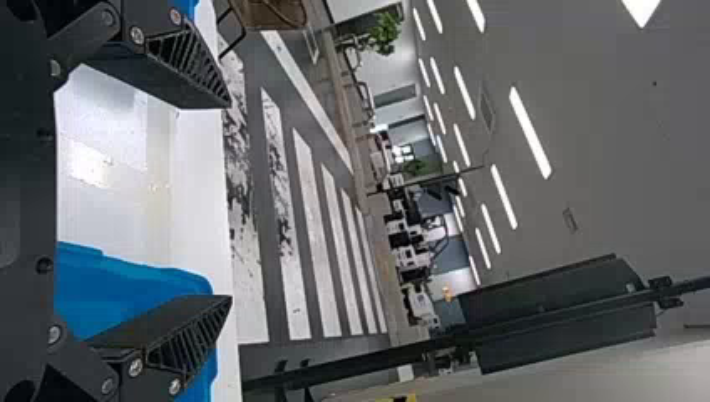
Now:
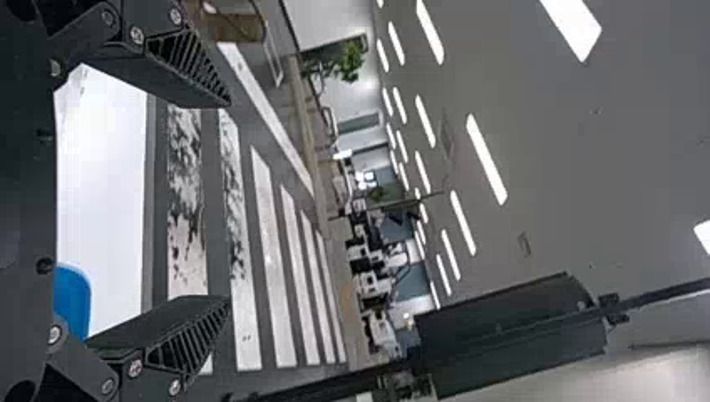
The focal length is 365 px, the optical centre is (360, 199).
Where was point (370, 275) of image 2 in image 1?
[409, 249]
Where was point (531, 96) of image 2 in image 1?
[581, 65]
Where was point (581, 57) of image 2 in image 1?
[641, 22]
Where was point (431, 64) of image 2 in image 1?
[471, 31]
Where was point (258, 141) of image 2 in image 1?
[299, 122]
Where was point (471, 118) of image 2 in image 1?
[514, 90]
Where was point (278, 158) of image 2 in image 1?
[318, 137]
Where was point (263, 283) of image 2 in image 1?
[309, 259]
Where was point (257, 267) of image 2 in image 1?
[302, 244]
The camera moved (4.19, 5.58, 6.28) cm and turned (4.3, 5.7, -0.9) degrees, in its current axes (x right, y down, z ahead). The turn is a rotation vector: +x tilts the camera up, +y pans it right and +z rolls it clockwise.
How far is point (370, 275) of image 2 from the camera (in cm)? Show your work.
Match in image 1: (409, 249)
Lens distortion: small
With the camera's turn undone = (409, 249) rotated by (-4.3, -5.7, 0.9) degrees = (372, 277)
Parallax in x = 372 − 370 = 2 px, too small to triangulate
Depth ≈ 956.4 cm
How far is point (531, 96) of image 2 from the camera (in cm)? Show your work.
Match in image 1: (581, 65)
Lens distortion: small
With the camera's turn undone = (581, 65) rotated by (-4.3, -5.7, 0.9) degrees = (531, 104)
Parallax in y = 104 − 96 = 8 px, too small to triangulate
Depth ≈ 326.6 cm
